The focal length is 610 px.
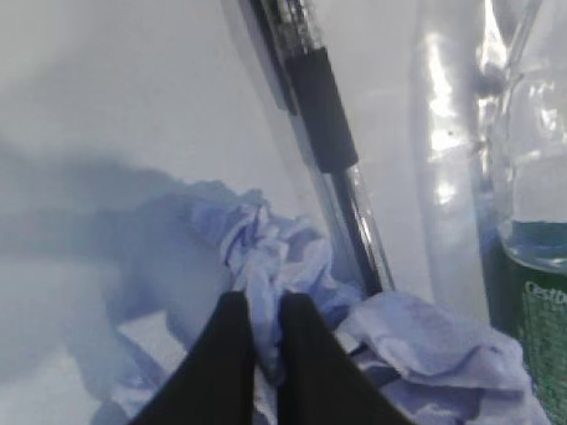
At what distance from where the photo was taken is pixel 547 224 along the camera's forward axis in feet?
0.512

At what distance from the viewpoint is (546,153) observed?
154 millimetres

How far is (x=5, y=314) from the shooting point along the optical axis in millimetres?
126

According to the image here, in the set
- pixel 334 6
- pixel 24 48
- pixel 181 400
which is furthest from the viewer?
pixel 334 6

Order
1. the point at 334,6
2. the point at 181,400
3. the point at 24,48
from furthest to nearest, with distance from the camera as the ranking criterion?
1. the point at 334,6
2. the point at 24,48
3. the point at 181,400

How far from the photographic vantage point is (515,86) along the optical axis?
157 millimetres

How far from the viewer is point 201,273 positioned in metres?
0.144

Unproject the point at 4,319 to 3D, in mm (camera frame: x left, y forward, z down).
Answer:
(58, 126, 22)

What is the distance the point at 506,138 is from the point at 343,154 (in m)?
0.046

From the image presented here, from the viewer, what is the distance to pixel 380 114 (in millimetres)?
161

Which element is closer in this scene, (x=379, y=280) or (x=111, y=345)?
(x=111, y=345)

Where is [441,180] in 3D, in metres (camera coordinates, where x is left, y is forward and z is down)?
(-0.044, 0.174, -0.009)

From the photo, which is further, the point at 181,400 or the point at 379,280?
the point at 379,280

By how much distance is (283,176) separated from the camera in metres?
0.150

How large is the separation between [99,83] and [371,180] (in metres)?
0.074

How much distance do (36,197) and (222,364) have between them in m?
0.060

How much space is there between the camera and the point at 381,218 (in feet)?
0.546

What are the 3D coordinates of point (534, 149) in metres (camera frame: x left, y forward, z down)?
(-0.063, 0.156, -0.016)

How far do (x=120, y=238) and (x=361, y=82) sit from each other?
72mm

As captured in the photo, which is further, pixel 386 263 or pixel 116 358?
pixel 386 263

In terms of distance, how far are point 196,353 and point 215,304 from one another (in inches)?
2.05

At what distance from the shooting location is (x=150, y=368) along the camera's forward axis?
142 millimetres

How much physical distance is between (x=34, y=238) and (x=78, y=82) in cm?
3.4
